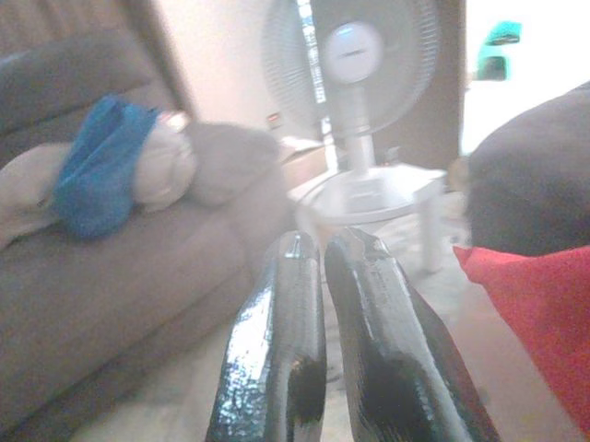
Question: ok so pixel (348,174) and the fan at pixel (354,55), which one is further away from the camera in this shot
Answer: Pixel (348,174).

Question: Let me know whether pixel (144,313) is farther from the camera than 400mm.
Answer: Yes.

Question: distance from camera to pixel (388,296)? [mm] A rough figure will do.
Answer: Approximately 65mm.

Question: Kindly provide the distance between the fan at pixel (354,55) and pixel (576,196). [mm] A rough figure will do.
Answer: Approximately 452mm.

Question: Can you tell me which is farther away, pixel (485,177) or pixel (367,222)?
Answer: Pixel (367,222).

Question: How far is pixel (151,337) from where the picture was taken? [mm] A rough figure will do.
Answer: Approximately 965mm.

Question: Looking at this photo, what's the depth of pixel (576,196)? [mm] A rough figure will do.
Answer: Approximately 573mm.

